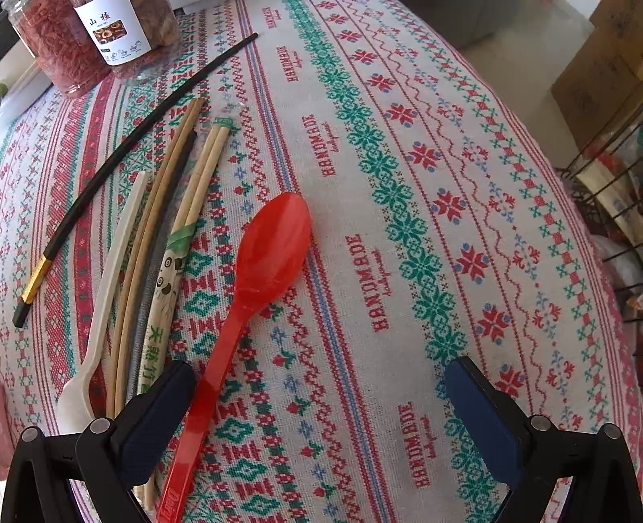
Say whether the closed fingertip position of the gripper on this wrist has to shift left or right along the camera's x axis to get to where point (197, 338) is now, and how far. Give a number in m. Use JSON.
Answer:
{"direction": "left", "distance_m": 0.053}

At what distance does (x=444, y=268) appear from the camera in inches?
4.70

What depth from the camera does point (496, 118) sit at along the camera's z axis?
0.142m

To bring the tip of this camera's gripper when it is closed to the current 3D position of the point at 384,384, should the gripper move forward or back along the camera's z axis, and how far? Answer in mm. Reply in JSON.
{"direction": "back", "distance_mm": 22}

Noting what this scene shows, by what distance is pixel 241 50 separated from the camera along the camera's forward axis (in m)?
0.156

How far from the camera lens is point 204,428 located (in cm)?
9.9

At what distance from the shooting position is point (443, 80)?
0.492 ft

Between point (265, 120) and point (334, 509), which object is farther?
point (265, 120)

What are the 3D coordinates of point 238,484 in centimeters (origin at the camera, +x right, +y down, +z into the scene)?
(-3.5, 8.8, 9.5)

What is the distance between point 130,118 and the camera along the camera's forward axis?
5.55 inches

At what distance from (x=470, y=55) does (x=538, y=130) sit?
0.290 metres

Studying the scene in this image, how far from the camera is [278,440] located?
10.1 cm

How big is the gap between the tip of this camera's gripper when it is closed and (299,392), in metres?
0.027

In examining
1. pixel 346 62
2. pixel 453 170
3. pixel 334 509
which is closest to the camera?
pixel 334 509

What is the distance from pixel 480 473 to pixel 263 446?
95 millimetres

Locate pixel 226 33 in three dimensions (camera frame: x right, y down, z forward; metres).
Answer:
(-0.073, -0.180, 0.162)

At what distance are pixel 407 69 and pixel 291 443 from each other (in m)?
0.212

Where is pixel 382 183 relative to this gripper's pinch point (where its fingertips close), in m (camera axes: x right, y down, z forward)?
(0.026, -0.076, 0.001)

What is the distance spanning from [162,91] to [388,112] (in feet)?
0.473

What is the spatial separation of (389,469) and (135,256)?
143 millimetres

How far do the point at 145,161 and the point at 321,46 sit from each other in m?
0.134

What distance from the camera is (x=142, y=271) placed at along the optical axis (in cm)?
11.5

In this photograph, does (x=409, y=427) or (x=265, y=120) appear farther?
(x=265, y=120)

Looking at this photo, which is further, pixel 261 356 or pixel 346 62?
pixel 346 62

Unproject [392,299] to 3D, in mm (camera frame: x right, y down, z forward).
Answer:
(28, 12, 116)

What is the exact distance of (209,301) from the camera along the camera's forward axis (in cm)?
11.5

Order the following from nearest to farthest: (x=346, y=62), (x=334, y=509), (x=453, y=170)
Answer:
(x=334, y=509) → (x=453, y=170) → (x=346, y=62)
